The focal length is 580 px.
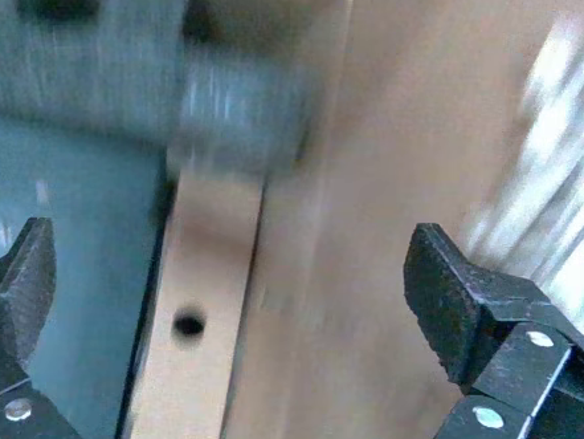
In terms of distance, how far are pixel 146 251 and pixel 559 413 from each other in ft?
0.916

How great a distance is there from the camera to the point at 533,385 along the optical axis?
97 mm

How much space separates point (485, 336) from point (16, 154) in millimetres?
291

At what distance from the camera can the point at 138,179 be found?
1.134ft

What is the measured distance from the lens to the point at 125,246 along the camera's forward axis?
0.347 m

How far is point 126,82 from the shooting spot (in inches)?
10.79

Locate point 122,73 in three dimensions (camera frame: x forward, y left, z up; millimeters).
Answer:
(274, 83, 72)

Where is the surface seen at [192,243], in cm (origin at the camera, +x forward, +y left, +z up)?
(32.6, 5.7, -1.4)

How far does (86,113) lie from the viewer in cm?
26.9

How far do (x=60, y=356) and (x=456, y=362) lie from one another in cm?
27.9

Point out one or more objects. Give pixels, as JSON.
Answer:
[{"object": "cardboard box", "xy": [192, 334]}, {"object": "notched black foam insert", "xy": [31, 31]}]

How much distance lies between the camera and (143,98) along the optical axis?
276 mm

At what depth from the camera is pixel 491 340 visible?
0.395ft

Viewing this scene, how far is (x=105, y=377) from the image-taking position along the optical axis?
0.347 metres
